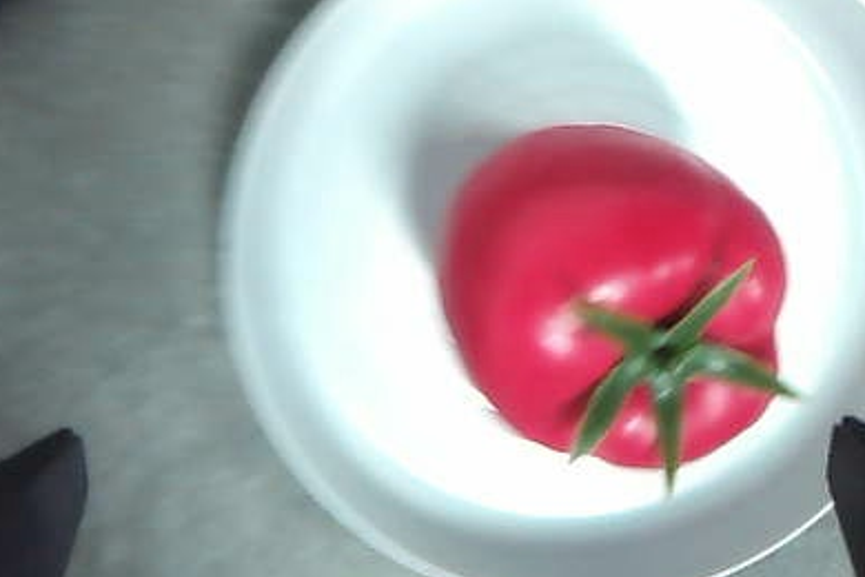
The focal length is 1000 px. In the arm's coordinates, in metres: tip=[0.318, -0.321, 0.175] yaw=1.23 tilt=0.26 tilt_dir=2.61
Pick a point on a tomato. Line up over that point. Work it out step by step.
Tomato: pixel (591, 231)
Where the gripper would land: (445, 297)
Error right in the picture ≈ 0.030 m
Error up in the picture ≈ 0.016 m
Picture right, in the arm's axes = (cos(yaw), sin(yaw)) = (cos(1.23), sin(1.23)) = (0.334, 0.942)
Picture up, in the arm's axes = (-sin(yaw), cos(yaw)) = (-0.942, 0.334)
Move = error right × picture right + error up × picture up = 0.030 × (0.334, 0.942) + 0.016 × (-0.942, 0.334) = (-0.005, 0.034) m
New position = tip + move = (0.318, -0.321) + (-0.005, 0.034) = (0.313, -0.287) m
Length of the move = √((-0.005)² + 0.034²) = 0.034 m
Already lined up (within 0.02 m)? 0.034 ≥ 0.02, so no
